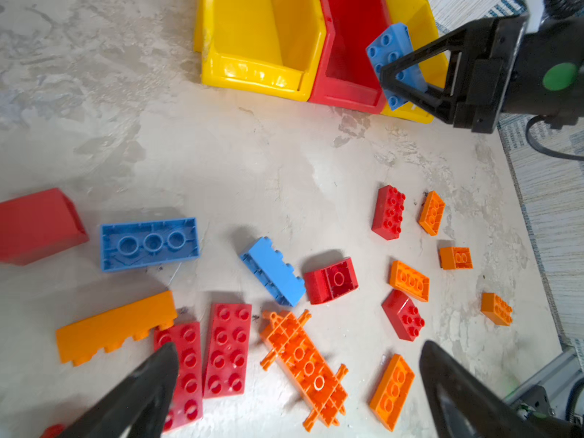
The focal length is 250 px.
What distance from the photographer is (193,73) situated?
0.839 feet

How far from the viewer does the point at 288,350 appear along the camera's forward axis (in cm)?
22.6

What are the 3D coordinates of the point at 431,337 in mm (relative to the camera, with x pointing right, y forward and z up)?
(191, 331, -151)

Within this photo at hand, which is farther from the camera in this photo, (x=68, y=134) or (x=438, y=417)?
(x=68, y=134)

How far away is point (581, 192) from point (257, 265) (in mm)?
717

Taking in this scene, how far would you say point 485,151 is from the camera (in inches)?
20.90

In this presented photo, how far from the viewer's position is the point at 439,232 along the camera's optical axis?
38.9 centimetres

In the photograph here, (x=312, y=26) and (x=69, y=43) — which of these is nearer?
(x=69, y=43)

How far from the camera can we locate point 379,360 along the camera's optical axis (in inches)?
11.19

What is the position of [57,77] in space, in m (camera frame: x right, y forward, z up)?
(-0.191, 0.202, 0.108)

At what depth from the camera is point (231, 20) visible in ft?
0.95

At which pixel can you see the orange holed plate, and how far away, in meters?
(305,364), 0.222 meters

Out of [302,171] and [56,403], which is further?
[302,171]

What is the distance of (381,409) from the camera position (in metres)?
0.26

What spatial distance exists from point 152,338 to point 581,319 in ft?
2.63

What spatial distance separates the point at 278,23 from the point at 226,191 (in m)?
0.23

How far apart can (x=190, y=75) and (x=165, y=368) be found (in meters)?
0.26

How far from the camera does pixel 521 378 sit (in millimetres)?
407
